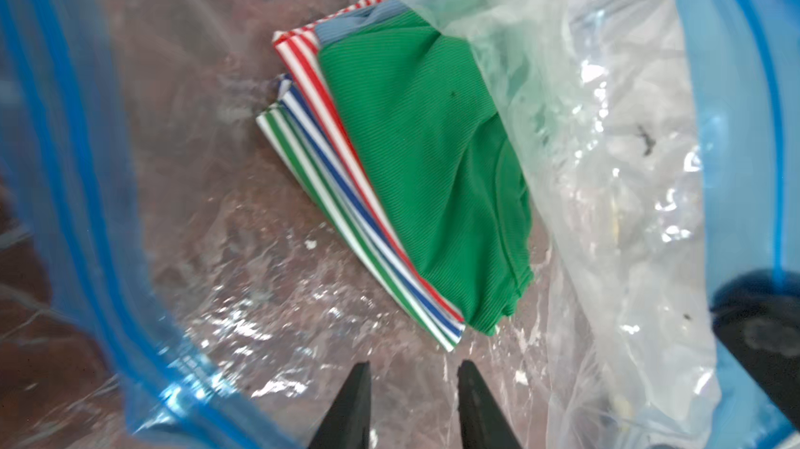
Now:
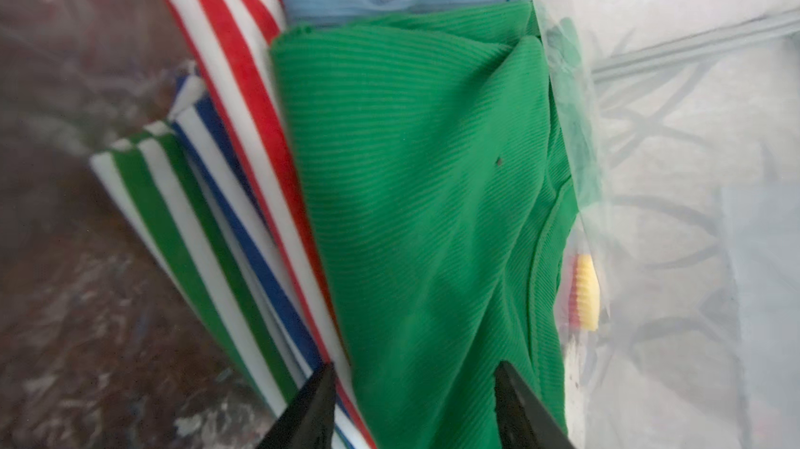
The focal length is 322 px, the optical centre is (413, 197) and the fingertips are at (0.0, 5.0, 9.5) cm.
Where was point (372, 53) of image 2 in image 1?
[360, 47]
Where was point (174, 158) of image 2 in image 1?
[285, 115]
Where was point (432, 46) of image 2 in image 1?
[391, 36]
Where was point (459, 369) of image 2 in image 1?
[446, 202]
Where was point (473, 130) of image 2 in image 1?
[424, 75]
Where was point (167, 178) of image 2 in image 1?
[284, 125]
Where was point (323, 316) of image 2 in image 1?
[363, 181]
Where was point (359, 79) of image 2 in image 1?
[355, 60]
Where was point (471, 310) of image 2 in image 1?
[448, 169]
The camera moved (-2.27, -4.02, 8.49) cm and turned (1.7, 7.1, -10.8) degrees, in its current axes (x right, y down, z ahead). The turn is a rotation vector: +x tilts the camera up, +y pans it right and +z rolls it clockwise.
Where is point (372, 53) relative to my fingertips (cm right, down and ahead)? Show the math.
In image 1: (360, 47)
Lens distortion: small, but non-square pixels can throw off triangulation
Estimated depth ~ 7.8 cm
Right of the camera ~ -1.0 cm
Down from the camera ~ -3.3 cm
Offset = (right, down, depth) - fingertips = (-1.0, -3.3, 7.8) - (0.0, 5.0, 9.5) = (-1.0, -8.3, -1.7) cm
Is that point where the fingertips would close? no
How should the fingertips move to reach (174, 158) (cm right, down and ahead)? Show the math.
In image 1: (285, 115)
Lens distortion: small
Corrected for the turn = (285, 115) rotated by (-1.7, -7.1, 10.8) degrees = (256, 93)
Disparity in x = 256 - 174 = 82 px
Pixels from centre = 256 - 413 = -157 px
Depth = (focal length * move right - pixels from centre * move ahead) / disparity = (322 * (-2.27) - (-157) * 8.49) / 82 = (-730.94 - (-1332.93)) / 82 = 601.99 / 82 = 7.3 cm
Right of the camera = (x - centre x) * depth / focal length = (174 - 413) * 7.3 / 322 = -5.4 cm
Down from the camera = (y - centre y) * depth / focal length = (158 - 197) * 7.3 / 322 = -0.9 cm
Offset = (right, down, depth) - fingertips = (-5.4, -0.9, 7.3) - (0.0, 5.0, 9.5) = (-5.4, -5.9, -2.2) cm
Is that point where the fingertips would close? no
